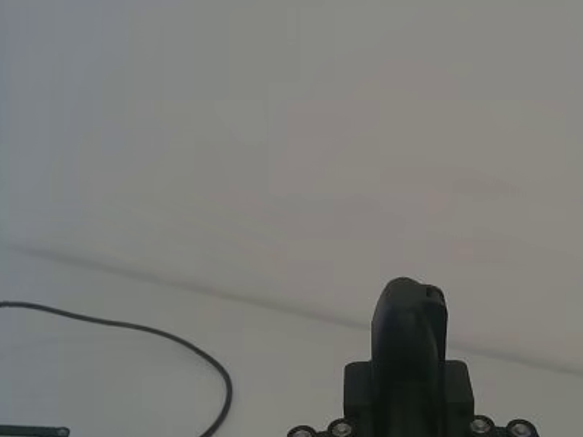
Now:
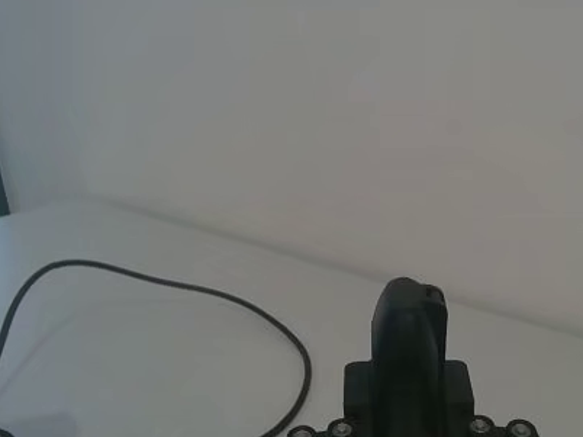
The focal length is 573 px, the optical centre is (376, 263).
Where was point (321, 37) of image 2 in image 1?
[247, 103]
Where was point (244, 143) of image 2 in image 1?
[174, 192]
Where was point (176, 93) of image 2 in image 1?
[109, 145]
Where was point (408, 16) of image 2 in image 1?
[323, 92]
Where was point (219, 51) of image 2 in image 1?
[153, 110]
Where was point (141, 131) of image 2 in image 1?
[73, 178]
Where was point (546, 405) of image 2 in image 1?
hidden
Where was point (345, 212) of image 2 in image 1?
[268, 256]
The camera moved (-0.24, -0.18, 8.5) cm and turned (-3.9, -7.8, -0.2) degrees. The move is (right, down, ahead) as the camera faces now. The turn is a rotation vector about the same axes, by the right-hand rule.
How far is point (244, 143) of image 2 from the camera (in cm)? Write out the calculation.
In image 1: (174, 192)
Lens distortion: small
Corrected for the turn = (174, 192) rotated by (3.9, 7.8, 0.2) degrees = (257, 155)
Disparity in x = 257 - 244 = 13 px
Pixels from centre = 257 - 376 = -119 px
Depth = (focal length * move right - pixels from centre * move ahead) / disparity = (573 * (-0.24) - (-119) * 8.5) / 13 = (-137.52 - (-1011.5)) / 13 = 873.98 / 13 = 67.2 cm
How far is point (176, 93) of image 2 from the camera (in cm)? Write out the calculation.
In image 1: (109, 145)
Lens distortion: small
Corrected for the turn = (109, 145) rotated by (3.9, 7.8, 0.2) degrees = (196, 110)
Disparity in x = 196 - 176 = 20 px
Pixels from centre = 196 - 376 = -180 px
Depth = (focal length * move right - pixels from centre * move ahead) / disparity = (573 * (-0.24) - (-180) * 8.5) / 20 = (-137.52 - (-1530)) / 20 = 1392.48 / 20 = 69.6 cm
